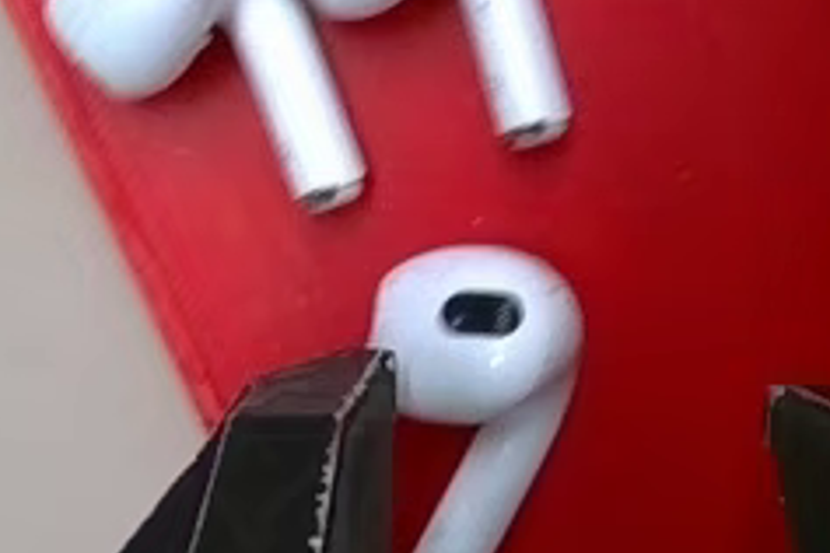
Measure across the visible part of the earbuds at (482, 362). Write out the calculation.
Actual size ≈ 2.4 cm
Endpoints: (463, 245), (509, 524)
Size in pixels = √((509 - 463)² + (524 - 245)²) = 283 px
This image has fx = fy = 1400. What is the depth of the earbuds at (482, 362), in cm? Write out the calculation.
Depth = focal length × actual size / size in pixels = 1400 × 2.4 / 283 = 11.9 cm
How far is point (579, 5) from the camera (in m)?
0.127
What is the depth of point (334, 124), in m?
0.120
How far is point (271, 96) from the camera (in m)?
0.119
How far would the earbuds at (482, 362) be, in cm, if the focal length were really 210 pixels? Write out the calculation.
Depth = focal length × actual size / size in pixels = 210 × 2.4 / 283 = 1.8 cm
